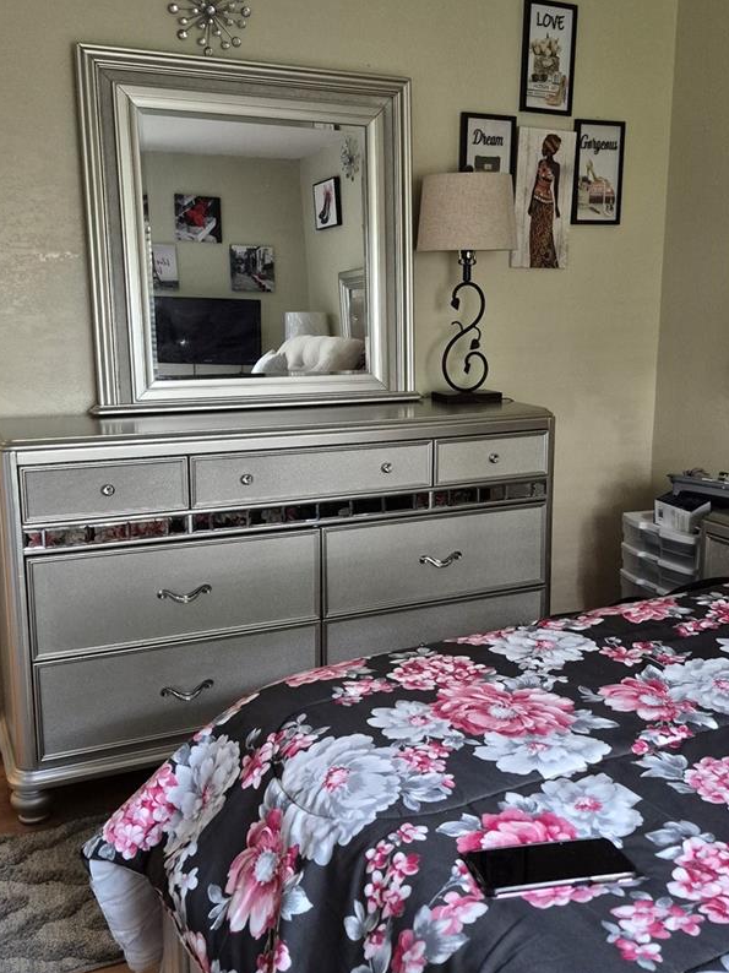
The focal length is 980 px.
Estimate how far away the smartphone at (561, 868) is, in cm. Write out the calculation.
Opposite edges: (472, 877), (629, 859)
Actual size across the line of sight ≈ 16.7 cm
Size in the image = √((629 - 472)² + (877 - 859)²) = 158 px
Depth = focal length · actual size / size in the image = 980 · 16.7 / 158 = 103.6 cm
